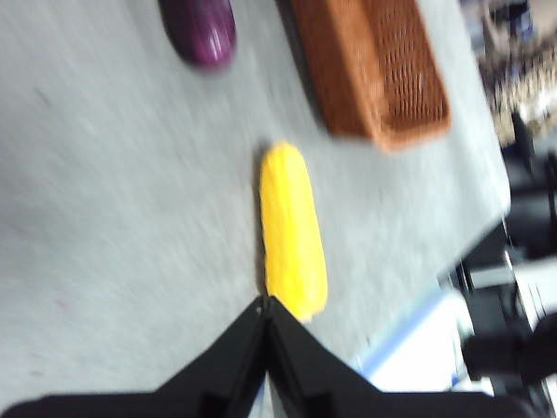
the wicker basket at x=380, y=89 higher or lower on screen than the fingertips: higher
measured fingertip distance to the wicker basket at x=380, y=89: 42 cm
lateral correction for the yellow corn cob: right 2 cm
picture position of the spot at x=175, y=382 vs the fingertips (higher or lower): lower
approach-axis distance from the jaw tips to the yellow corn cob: 15 cm
